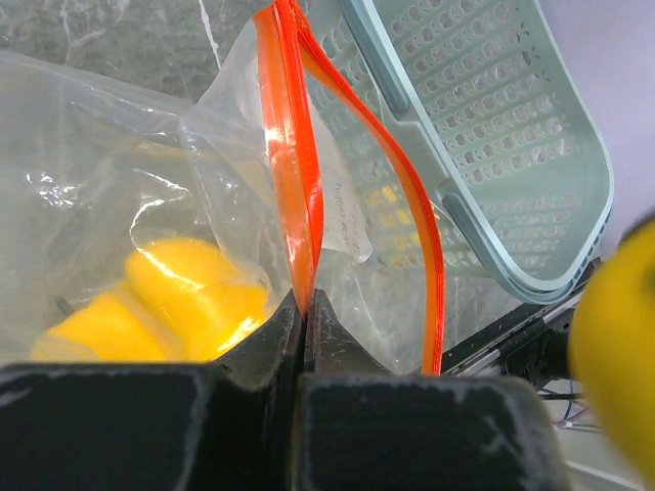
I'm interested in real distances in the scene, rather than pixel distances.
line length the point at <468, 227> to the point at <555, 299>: 9cm
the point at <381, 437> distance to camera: 3cm
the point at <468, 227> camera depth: 25cm
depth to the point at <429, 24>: 38cm
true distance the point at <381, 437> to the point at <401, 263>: 34cm
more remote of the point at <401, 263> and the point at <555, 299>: the point at <401, 263>
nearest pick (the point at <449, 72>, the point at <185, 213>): the point at <185, 213>
